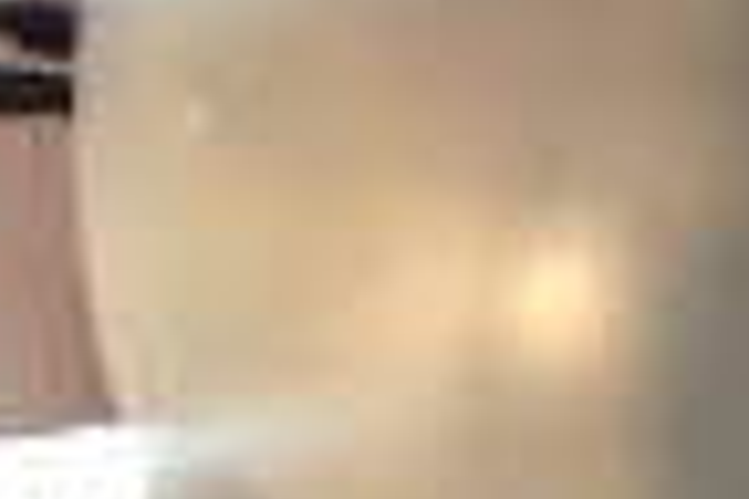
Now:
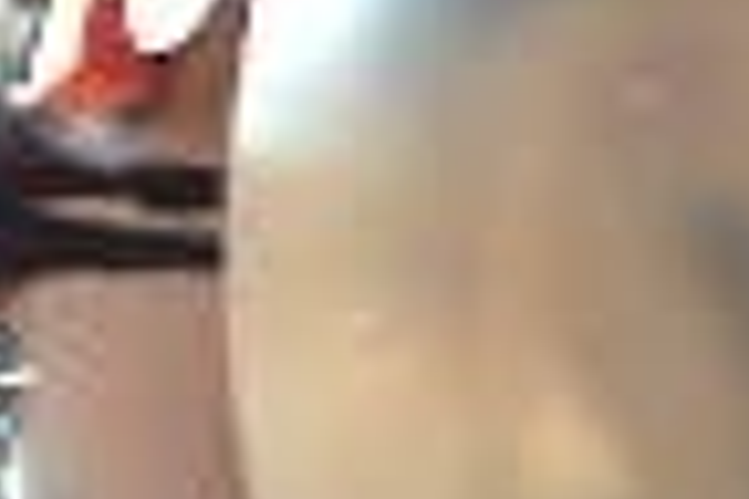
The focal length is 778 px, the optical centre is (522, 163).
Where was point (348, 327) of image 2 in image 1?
[196, 144]
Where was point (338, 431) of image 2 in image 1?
[183, 250]
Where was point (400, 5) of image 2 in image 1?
out of view
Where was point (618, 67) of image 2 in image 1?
out of view
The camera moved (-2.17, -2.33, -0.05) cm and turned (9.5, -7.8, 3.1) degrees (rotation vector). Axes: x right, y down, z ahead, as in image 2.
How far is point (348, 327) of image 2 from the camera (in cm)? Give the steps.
In image 1: (196, 144)
Lens distortion: too large to triangulate
Estimated depth ≈ 40.0 cm
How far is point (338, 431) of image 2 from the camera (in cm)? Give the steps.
In image 1: (183, 250)
Lens distortion: too large to triangulate
Estimated depth ≈ 39.3 cm
